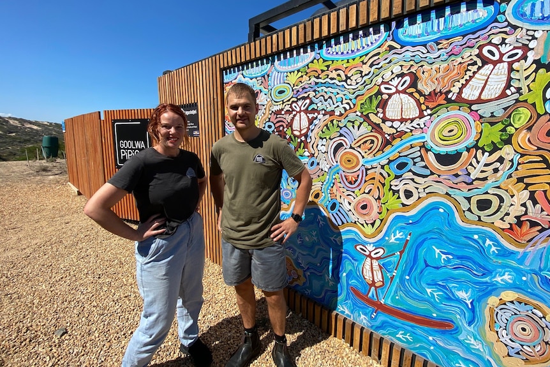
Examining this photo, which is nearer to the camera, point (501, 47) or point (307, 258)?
point (501, 47)

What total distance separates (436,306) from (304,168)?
4.74ft

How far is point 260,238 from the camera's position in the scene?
80.4 inches

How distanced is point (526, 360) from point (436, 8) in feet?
7.90

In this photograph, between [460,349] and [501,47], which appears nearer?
[501,47]

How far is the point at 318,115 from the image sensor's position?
2.52 meters

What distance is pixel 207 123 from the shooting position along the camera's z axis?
3.85m

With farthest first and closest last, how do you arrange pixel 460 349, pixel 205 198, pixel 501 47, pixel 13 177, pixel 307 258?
pixel 13 177
pixel 205 198
pixel 307 258
pixel 460 349
pixel 501 47

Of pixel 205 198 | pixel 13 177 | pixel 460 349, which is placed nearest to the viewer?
pixel 460 349

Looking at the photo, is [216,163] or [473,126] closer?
[473,126]

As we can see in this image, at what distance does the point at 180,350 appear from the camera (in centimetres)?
248

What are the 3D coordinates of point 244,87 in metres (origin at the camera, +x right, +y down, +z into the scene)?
(-0.22, -0.70, 1.93)

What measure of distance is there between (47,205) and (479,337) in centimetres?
1021

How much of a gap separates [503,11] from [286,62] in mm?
1701

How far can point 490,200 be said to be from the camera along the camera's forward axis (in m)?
1.73

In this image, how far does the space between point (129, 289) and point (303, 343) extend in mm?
2418

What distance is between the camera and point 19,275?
3.91m

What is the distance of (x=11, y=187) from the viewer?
10.2m

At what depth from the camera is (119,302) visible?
3225 mm

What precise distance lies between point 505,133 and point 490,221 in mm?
570

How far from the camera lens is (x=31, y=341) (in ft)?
8.52

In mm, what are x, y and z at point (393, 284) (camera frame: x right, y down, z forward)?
(995, 843, 2215)

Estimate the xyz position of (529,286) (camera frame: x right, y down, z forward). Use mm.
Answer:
(1593, 648, 1660)
